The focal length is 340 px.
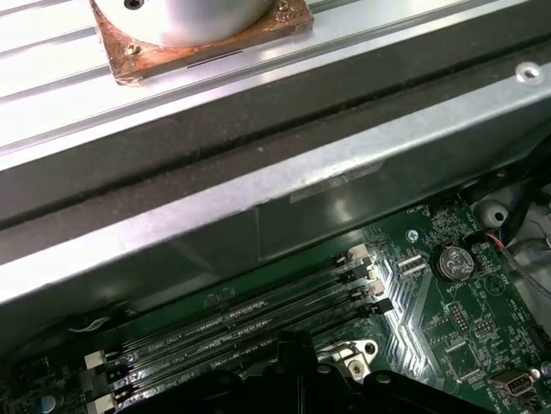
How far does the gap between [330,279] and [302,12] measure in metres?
0.206

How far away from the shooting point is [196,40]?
247 millimetres

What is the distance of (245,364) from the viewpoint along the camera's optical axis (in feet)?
0.588

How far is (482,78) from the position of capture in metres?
0.059

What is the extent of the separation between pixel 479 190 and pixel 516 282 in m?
0.065

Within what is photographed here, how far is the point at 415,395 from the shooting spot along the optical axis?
0.094 metres

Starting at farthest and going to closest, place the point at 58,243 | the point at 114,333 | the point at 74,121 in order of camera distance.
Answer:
the point at 74,121, the point at 114,333, the point at 58,243

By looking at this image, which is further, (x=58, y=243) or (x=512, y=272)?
(x=512, y=272)

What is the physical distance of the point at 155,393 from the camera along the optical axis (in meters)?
0.174

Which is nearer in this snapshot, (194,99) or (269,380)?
(269,380)

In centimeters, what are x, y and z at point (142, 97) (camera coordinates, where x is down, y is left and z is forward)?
(-8.3, 9.7, 24.6)

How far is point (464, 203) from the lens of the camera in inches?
8.37

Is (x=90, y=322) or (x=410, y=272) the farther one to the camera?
(x=410, y=272)

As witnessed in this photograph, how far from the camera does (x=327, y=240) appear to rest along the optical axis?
19.9 cm

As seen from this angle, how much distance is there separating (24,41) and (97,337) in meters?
0.232

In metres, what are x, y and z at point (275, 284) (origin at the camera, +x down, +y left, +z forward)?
(0.041, 0.001, 0.193)

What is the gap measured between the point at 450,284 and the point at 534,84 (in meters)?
0.163

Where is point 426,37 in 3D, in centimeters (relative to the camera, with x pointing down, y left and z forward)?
(-3.0, -2.6, 5.9)

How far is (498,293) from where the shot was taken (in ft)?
0.647

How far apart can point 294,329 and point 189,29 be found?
0.214 meters

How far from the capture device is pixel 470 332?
0.624 feet

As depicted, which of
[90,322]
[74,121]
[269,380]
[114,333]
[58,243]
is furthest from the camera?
[74,121]

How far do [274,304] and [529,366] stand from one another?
145 mm
